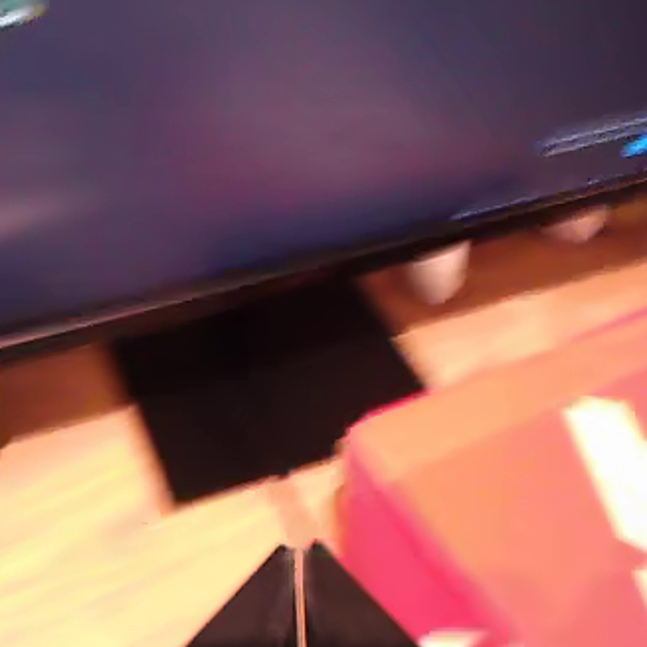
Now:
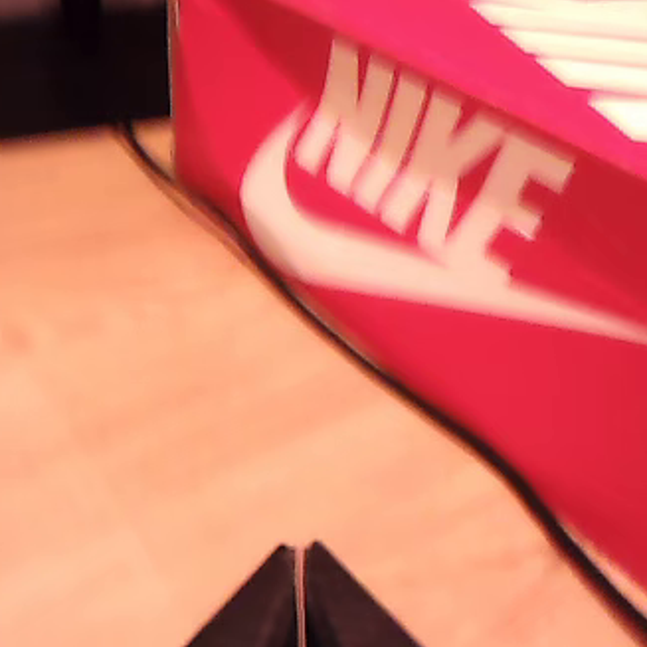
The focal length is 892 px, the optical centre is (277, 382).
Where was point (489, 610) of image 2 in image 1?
out of view
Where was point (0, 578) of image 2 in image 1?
out of view
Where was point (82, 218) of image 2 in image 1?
hidden
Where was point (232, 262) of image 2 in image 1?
out of view
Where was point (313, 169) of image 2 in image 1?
out of view
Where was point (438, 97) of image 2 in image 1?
out of view
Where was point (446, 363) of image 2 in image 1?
out of view
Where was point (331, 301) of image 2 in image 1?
out of view
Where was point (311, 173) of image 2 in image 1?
out of view
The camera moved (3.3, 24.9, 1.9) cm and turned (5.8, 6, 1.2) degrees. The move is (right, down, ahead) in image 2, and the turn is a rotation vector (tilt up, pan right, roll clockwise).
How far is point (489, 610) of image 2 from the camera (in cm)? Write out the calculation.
Same point in image 1: out of view, so can't triangulate
Estimated depth ≈ 25.3 cm
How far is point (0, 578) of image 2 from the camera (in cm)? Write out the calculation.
Same point in image 1: out of view, so can't triangulate
Estimated depth ≈ 25.3 cm
